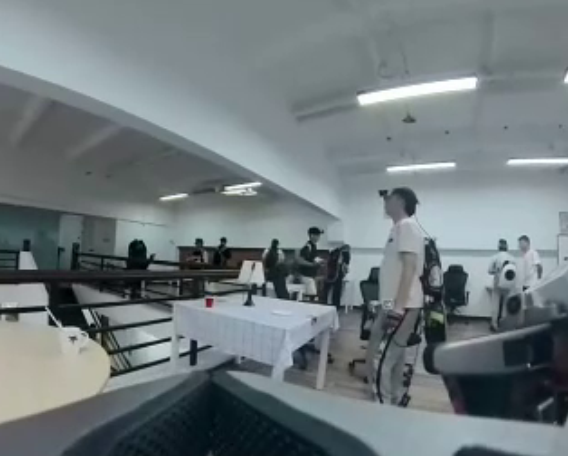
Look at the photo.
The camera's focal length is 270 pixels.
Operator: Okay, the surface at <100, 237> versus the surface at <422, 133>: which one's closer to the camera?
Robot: It's the surface at <422, 133>.
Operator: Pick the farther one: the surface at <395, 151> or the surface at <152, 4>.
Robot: The surface at <395, 151> is farther.
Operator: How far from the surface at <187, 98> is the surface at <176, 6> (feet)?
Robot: Approximately 3.6 feet.
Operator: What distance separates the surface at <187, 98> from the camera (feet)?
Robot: The camera is 7.4 feet from the surface at <187, 98>.
